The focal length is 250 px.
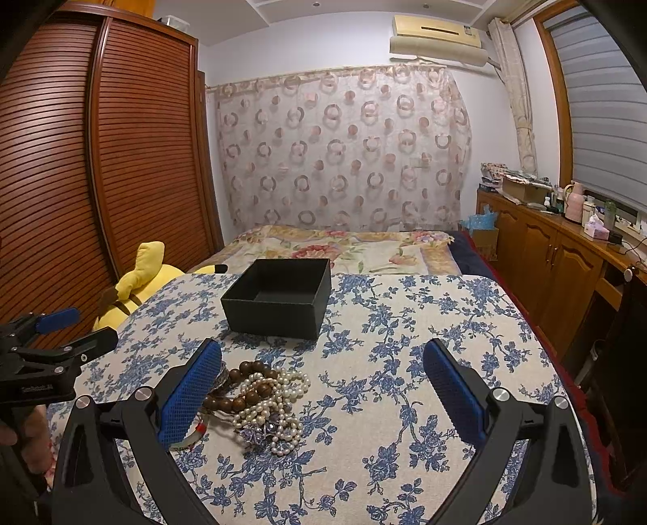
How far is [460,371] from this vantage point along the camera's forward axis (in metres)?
0.077

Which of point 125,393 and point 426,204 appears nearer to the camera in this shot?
point 125,393

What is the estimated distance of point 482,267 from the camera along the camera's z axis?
1.015 m

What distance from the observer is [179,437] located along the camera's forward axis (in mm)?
61

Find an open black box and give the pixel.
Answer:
[278, 299]

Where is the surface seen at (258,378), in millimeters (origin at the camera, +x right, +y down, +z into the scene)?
(-67, 112, 240)

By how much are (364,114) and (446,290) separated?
1990 mm

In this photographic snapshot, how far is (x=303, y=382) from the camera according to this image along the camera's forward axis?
0.824ft

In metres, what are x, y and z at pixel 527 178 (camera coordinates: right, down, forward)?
(1.410, -0.646, 1.184)

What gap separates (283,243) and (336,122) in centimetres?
125.1

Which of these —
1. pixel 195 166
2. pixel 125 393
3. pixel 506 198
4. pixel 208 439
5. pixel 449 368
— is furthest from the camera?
pixel 506 198

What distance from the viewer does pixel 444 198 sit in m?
1.963

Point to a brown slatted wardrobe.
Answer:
(81,170)

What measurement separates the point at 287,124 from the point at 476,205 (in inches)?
74.08

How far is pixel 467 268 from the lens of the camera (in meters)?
1.029

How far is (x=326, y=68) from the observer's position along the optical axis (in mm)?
1658

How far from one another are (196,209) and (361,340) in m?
1.326

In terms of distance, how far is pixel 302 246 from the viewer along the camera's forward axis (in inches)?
56.07

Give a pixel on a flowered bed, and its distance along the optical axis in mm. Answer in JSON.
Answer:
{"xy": [348, 250], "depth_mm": 1320}
